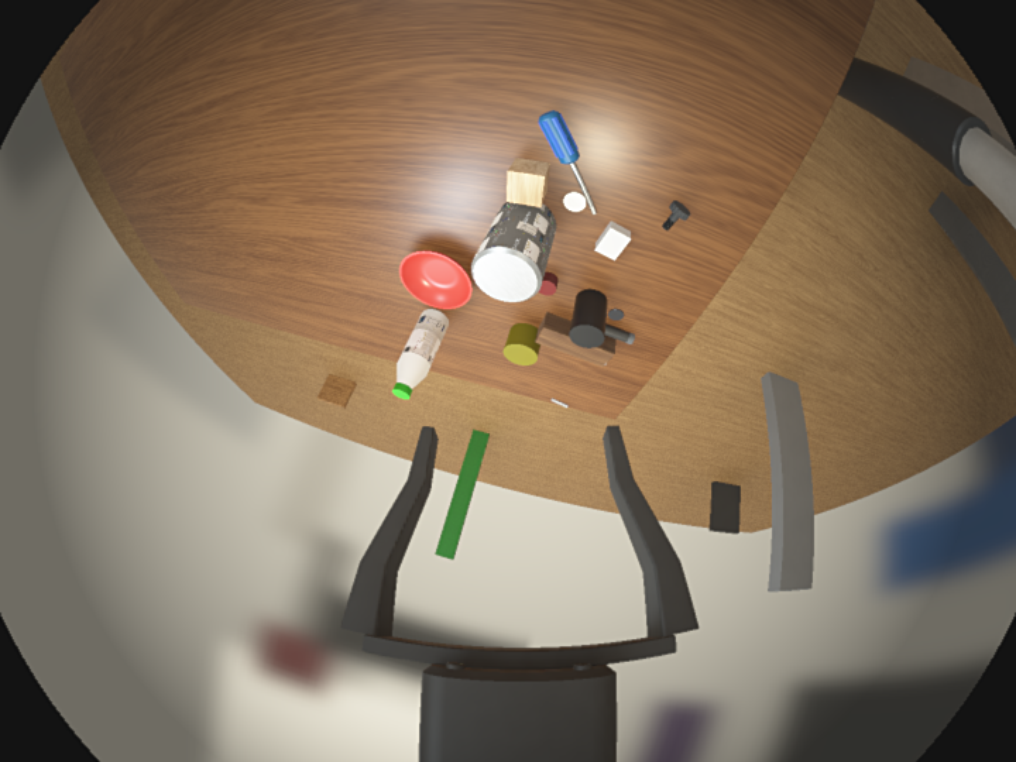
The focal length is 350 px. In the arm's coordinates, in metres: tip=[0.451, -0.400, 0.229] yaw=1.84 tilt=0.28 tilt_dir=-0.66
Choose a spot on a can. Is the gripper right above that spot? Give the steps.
Can: pixel (515, 251)
Where the gripper would land: (586, 145)
Gap right in the picture ≈ -0.052 m
Gap up in the picture ≈ -0.075 m
Picture right, in the arm's axes = (cos(yaw), sin(yaw)) = (cos(1.84), sin(1.84)) = (-0.266, 0.964)
Picture up, in the arm's axes = (-sin(yaw), cos(yaw)) = (-0.964, -0.266)
Move = gap right · picture right + gap up · picture up = -0.052 · (-0.266, 0.964) + (-0.075) · (-0.964, -0.266) = (0.086, -0.030) m
New position = tip + move = (0.451, -0.400) + (0.086, -0.030) = (0.537, -0.430) m
Length of the move = √(0.086² + (-0.030)²) = 0.091 m
Lined up (within 0.02 m)? 0.091 ≥ 0.02, so no
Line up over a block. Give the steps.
Block: pixel (527, 182)
Where the gripper would land: (586, 145)
Gap right in the picture ≈ -0.054 m
Gap up in the picture ≈ -0.035 m
Picture right, in the arm's axes = (cos(yaw), sin(yaw)) = (cos(1.84), sin(1.84)) = (-0.266, 0.964)
Picture up, in the arm's axes = (-sin(yaw), cos(yaw)) = (-0.964, -0.266)
Move = gap right · picture right + gap up · picture up = -0.054 · (-0.266, 0.964) + (-0.035) · (-0.964, -0.266) = (0.048, -0.043) m
New position = tip + move = (0.451, -0.400) + (0.048, -0.043) = (0.499, -0.443) m
Length of the move = √(0.048² + (-0.043)²) = 0.064 m
Already lined up (within 0.02 m)? 0.064 ≥ 0.02, so no
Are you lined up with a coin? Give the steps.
Coin: pixel (575, 201)
Where the gripper would land: (586, 145)
Gap right in the picture ≈ -0.007 m
Gap up in the picture ≈ -0.070 m
Picture right, in the arm's axes = (cos(yaw), sin(yaw)) = (cos(1.84), sin(1.84)) = (-0.266, 0.964)
Picture up, in the arm's axes = (-sin(yaw), cos(yaw)) = (-0.964, -0.266)
Move = gap right · picture right + gap up · picture up = -0.007 · (-0.266, 0.964) + (-0.070) · (-0.964, -0.266) = (0.069, 0.012) m
New position = tip + move = (0.451, -0.400) + (0.069, 0.012) = (0.520, -0.388) m
Length of the move = √(0.069² + 0.012²) = 0.070 m
Lined up (within 0.02 m)? 0.070 ≥ 0.02, so no
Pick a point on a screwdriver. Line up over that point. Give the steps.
Screwdriver: pixel (563, 147)
Where the gripper would land: (586, 145)
Gap right in the picture ≈ -0.021 m
Gap up in the picture ≈ 0.003 m
Picture right, in the arm's axes = (cos(yaw), sin(yaw)) = (cos(1.84), sin(1.84)) = (-0.266, 0.964)
Picture up, in the arm's axes = (-sin(yaw), cos(yaw)) = (-0.964, -0.266)
Move = gap right · picture right + gap up · picture up = -0.021 · (-0.266, 0.964) + 0.003 · (-0.964, -0.266) = (0.003, -0.021) m
New position = tip + move = (0.451, -0.400) + (0.003, -0.021) = (0.454, -0.421) m
Length of the move = √(0.003² + (-0.021)²) = 0.021 m
Already lined up (within 0.02 m)? 0.021 ≥ 0.02, so no
